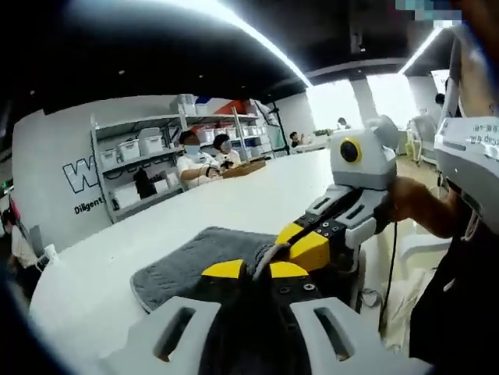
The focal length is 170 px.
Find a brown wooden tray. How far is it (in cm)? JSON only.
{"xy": [243, 169], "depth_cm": 125.6}
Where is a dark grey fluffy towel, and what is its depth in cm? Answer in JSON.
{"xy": [172, 275], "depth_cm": 22.9}
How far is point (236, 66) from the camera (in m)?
2.880
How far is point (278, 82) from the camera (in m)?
4.460
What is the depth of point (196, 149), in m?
1.754
